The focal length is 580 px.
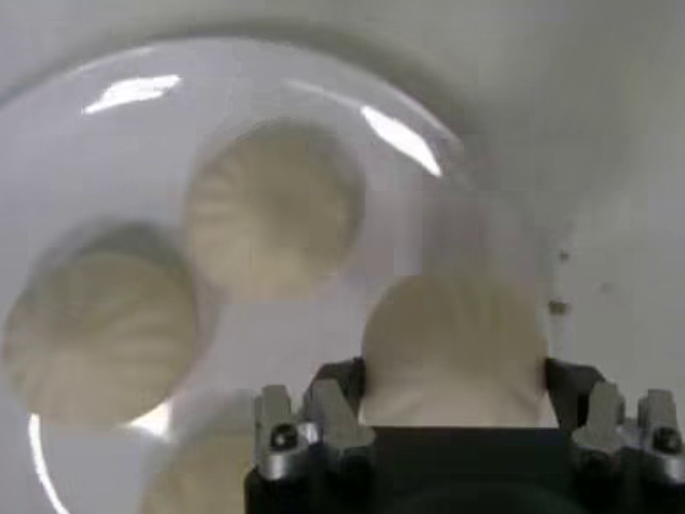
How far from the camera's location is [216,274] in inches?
13.20

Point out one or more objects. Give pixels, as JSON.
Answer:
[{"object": "held baozi", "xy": [452, 350]}]

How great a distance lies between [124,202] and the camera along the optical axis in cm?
33.0

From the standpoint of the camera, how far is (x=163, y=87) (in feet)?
1.050

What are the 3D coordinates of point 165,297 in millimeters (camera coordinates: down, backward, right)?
(22, -331, -94)

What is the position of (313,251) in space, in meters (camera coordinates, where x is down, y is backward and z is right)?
(-0.003, -0.337, -0.015)

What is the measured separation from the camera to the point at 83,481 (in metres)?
0.330

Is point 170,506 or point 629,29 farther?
point 629,29

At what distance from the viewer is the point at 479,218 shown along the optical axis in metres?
0.350

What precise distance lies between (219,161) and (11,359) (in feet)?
0.467

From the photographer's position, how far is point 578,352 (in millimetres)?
354

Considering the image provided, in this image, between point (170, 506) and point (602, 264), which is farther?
point (602, 264)

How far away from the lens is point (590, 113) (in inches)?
14.15

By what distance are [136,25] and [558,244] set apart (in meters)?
0.281

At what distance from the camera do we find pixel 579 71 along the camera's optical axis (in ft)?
1.178

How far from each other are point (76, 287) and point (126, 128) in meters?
0.086

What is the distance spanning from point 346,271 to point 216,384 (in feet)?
0.312
